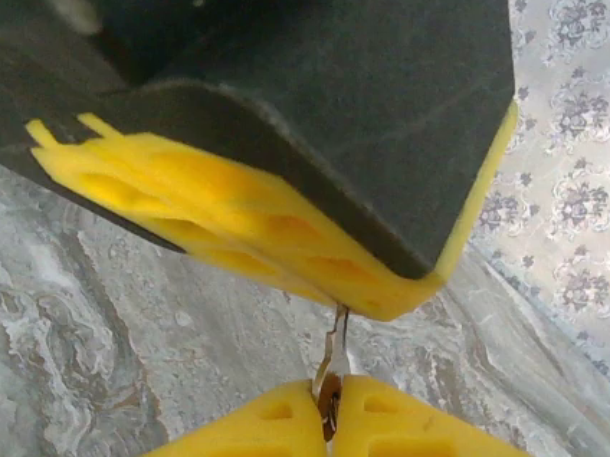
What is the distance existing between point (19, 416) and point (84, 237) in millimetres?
120

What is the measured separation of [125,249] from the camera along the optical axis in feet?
1.175

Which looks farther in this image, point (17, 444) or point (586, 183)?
point (586, 183)

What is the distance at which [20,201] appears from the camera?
346mm

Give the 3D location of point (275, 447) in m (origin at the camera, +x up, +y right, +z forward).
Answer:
(-0.028, -0.004, 0.073)

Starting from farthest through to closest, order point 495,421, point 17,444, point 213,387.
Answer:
point 495,421 > point 213,387 > point 17,444

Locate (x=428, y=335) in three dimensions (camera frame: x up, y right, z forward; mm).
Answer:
(-82, 95, 436)

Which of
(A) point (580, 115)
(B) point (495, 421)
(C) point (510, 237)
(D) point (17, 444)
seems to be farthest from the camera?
(C) point (510, 237)

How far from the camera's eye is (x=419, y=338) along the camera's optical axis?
0.428m

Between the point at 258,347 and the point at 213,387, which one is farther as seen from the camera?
the point at 258,347

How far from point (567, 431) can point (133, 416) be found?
327 mm

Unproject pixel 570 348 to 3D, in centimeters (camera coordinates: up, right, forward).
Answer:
(-11.1, 24.7, 51.8)

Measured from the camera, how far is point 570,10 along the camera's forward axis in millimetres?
489

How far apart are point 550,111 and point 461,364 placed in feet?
0.835

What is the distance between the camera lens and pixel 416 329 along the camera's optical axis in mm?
433

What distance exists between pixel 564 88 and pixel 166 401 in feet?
1.417

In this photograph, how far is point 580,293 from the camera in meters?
0.521

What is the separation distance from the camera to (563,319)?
0.534 m

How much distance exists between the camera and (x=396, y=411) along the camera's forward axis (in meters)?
0.080

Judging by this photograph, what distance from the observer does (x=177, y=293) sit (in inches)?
13.89

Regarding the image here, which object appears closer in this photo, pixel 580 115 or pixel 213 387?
pixel 213 387

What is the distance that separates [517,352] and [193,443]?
45.1 centimetres

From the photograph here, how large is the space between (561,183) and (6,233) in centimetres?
45.6
